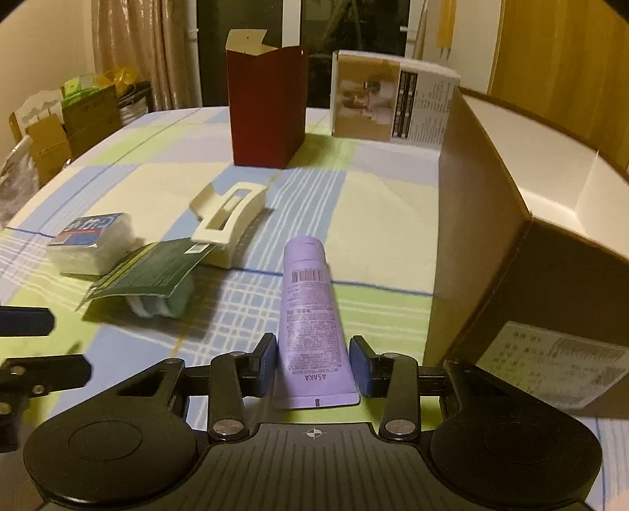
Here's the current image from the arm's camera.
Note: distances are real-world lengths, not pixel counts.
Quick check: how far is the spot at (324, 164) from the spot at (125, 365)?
approx. 298 mm

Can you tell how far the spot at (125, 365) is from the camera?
approx. 150 mm

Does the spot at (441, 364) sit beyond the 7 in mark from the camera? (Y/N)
N

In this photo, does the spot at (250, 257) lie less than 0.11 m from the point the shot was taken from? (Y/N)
N

